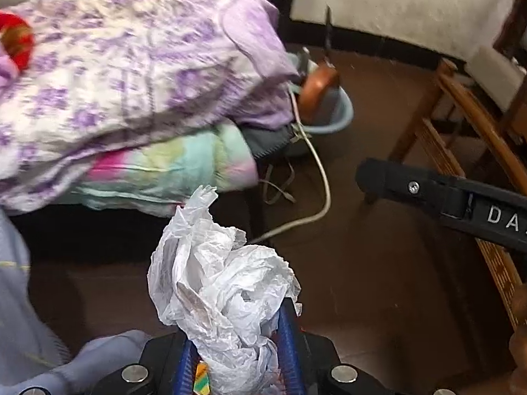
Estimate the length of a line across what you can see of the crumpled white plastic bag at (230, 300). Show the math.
Physical size ≈ 6.8 cm
Edges: (174, 215), (276, 371)
Size in pixels = √((276 − 174)² + (371 − 215)²) = 186 px
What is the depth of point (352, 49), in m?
1.385
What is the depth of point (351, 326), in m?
0.667
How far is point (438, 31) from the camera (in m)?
1.282
